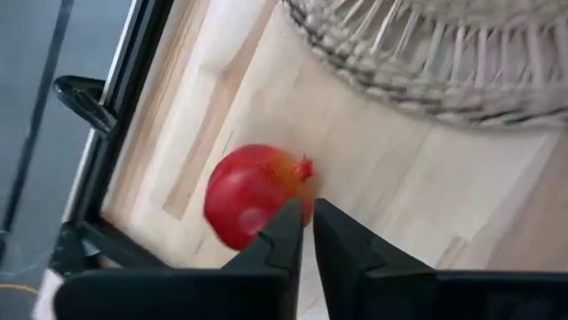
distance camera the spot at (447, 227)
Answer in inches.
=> 8.6 in
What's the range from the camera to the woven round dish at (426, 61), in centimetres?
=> 20.5 cm
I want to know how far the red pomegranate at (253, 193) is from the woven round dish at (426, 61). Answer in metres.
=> 0.154 m
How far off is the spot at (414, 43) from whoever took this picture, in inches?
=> 8.1 in
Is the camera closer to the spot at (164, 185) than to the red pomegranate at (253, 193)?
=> Nope
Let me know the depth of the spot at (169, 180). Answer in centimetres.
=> 28.3 cm
